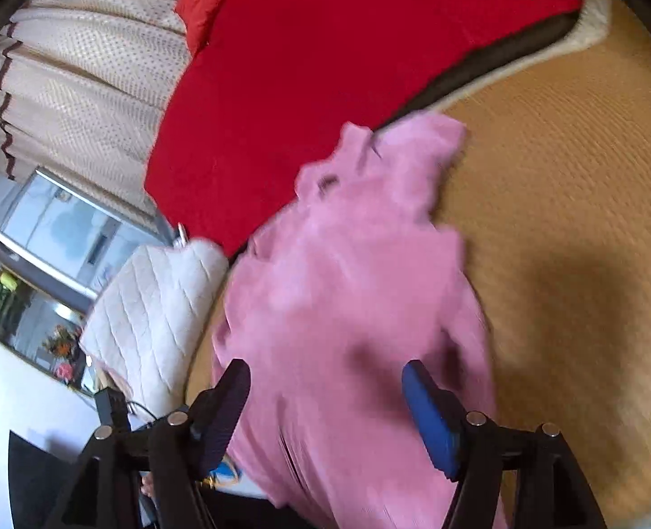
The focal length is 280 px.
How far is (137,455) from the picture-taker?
52 mm

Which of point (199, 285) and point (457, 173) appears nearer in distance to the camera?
point (457, 173)

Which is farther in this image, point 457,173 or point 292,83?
point 292,83

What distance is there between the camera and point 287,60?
430 mm

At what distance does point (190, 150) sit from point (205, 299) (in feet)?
1.436

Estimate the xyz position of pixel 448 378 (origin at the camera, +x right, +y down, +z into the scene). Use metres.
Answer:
(0.063, 0.057, 0.122)

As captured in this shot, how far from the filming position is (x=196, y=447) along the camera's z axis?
61 mm

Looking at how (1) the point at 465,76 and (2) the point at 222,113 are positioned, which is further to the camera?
(2) the point at 222,113

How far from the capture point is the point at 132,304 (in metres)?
0.790

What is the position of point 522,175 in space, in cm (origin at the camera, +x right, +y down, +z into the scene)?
(13.5, -6.4, 14.8)

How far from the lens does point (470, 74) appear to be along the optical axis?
0.943ft

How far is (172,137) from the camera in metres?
0.722

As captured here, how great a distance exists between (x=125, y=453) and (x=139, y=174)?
1438mm

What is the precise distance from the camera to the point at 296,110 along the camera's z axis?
473 millimetres

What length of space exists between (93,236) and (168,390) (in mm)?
1137

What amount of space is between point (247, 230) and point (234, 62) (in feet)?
1.413

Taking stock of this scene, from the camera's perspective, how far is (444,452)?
0.204ft
